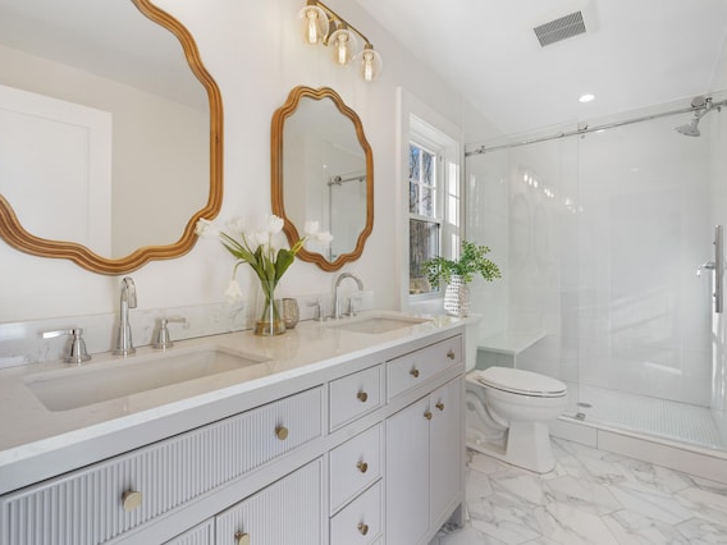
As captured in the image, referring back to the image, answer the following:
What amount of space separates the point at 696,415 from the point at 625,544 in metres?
1.72

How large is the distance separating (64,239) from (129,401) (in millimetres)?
577

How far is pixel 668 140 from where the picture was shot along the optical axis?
288 cm

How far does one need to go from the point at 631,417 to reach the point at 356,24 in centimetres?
309

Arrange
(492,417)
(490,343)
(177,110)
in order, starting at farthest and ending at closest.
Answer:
(490,343)
(492,417)
(177,110)

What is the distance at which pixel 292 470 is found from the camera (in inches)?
34.4

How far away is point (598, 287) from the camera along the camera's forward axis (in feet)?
10.2

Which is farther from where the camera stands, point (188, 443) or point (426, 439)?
point (426, 439)

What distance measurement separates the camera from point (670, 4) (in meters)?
1.98

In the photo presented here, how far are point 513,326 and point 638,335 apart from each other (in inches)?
36.7

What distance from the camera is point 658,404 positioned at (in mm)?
2960

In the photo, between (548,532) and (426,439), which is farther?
(548,532)

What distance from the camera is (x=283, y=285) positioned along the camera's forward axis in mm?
1526

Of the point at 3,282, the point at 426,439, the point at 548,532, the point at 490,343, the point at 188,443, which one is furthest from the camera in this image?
the point at 490,343

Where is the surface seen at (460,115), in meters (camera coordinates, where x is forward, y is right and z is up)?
(2.94, 0.75, 1.23)

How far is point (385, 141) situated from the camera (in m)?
2.13

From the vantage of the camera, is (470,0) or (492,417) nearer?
(470,0)

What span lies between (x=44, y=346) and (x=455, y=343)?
4.58ft

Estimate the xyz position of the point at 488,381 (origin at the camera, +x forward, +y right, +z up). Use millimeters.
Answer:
(2346, 772, -680)

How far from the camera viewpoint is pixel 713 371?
8.91 feet

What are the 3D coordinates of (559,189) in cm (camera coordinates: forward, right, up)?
(306, 158, 66)

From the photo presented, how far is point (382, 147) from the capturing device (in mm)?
2102

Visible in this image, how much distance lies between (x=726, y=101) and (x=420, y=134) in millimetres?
1713
